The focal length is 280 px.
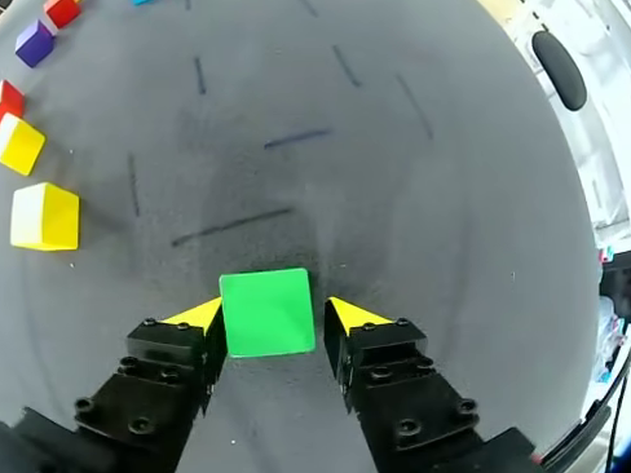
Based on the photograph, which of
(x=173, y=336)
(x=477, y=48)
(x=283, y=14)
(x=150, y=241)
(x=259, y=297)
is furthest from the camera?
(x=477, y=48)

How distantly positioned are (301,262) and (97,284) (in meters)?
0.105

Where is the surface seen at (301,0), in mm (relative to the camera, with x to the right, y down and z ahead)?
(-5, -165, 139)

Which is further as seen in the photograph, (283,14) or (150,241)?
(283,14)

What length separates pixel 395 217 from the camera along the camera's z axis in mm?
128

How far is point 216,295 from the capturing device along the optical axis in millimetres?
114

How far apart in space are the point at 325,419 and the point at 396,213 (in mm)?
107

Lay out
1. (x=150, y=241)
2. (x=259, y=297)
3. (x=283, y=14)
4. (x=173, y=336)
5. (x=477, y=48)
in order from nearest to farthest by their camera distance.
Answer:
(x=173, y=336) → (x=259, y=297) → (x=150, y=241) → (x=283, y=14) → (x=477, y=48)

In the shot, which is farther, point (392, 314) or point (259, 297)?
point (392, 314)

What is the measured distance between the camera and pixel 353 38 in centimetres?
13.9

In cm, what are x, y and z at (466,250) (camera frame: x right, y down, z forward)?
(8.2, 0.9, 13.2)

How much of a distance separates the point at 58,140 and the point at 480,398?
31.1 centimetres

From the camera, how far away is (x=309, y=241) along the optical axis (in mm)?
122

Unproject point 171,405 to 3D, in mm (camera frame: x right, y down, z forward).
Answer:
(-32, 42, 49)

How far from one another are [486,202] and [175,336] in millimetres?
164

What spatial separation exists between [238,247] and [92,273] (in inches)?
3.20

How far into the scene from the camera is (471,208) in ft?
0.444

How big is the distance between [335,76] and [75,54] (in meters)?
0.204

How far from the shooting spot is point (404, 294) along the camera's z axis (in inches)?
4.93

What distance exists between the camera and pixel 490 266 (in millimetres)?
134

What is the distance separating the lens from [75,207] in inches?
4.05

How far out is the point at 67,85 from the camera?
110 millimetres
